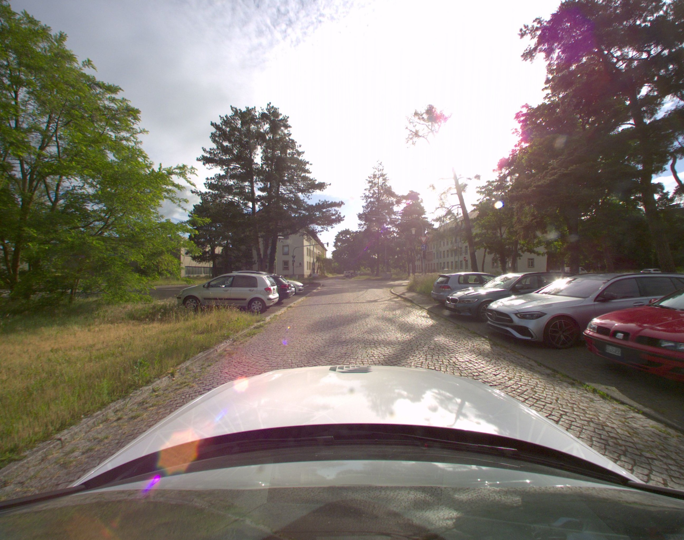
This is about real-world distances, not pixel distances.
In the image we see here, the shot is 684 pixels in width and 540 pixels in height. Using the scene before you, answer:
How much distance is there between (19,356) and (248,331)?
3.99m

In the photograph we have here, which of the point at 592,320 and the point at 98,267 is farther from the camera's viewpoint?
the point at 98,267

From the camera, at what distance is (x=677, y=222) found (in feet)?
35.5

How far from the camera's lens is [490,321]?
6005 millimetres

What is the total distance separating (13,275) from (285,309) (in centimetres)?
946

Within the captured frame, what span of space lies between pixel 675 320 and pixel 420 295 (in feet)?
39.3

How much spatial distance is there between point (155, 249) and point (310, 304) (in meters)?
6.68

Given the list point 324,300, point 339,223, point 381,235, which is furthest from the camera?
point 381,235

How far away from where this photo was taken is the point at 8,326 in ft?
20.9

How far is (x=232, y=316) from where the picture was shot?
296 inches

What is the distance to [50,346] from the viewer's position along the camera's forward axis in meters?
5.24

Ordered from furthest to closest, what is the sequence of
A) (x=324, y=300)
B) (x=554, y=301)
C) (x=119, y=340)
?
1. (x=324, y=300)
2. (x=119, y=340)
3. (x=554, y=301)

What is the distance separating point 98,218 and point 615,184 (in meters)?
18.4

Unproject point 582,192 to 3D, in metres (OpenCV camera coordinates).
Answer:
(9.17, -2.94, 9.96)

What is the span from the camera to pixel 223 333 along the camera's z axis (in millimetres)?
5960

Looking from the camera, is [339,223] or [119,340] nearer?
[119,340]

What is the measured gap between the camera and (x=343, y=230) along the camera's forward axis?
6968cm

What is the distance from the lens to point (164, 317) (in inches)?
319

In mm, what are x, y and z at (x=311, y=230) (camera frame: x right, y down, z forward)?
(-3819, -3988, 27421)

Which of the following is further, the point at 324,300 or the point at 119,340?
the point at 324,300

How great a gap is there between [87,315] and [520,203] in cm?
1720

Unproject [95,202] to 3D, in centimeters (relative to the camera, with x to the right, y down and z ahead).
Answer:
(-928, -241, 944)

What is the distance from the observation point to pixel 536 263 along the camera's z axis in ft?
193
